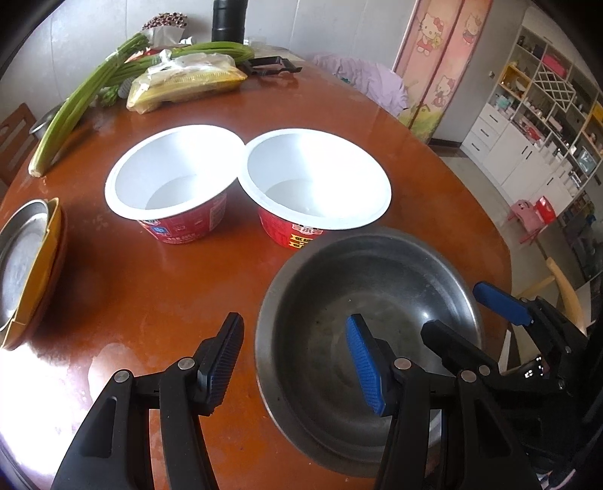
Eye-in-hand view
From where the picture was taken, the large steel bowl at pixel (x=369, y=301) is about 0.16 meters away.
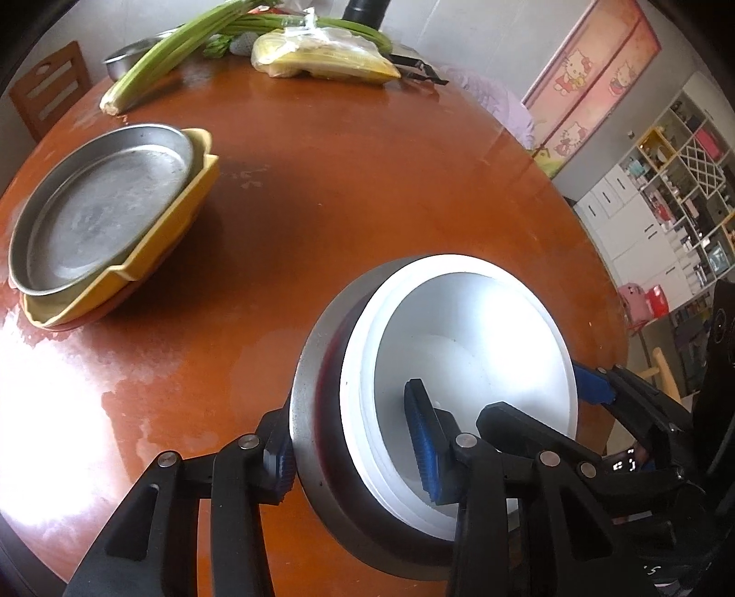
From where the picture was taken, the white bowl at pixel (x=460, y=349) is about 0.14 meters away.
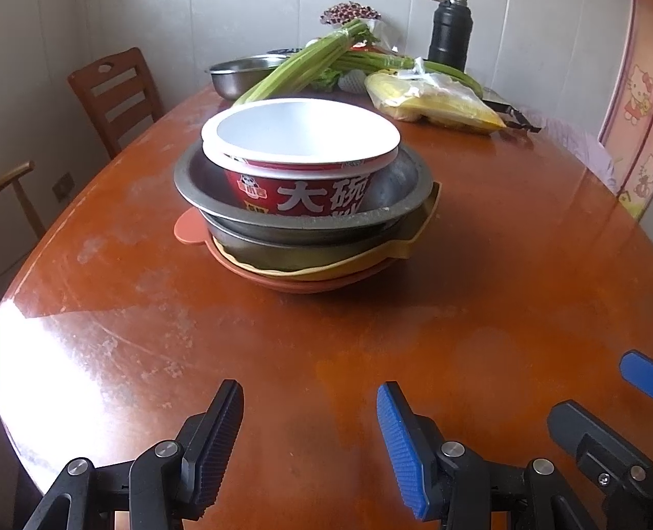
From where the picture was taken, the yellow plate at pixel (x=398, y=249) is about 0.15 meters away.
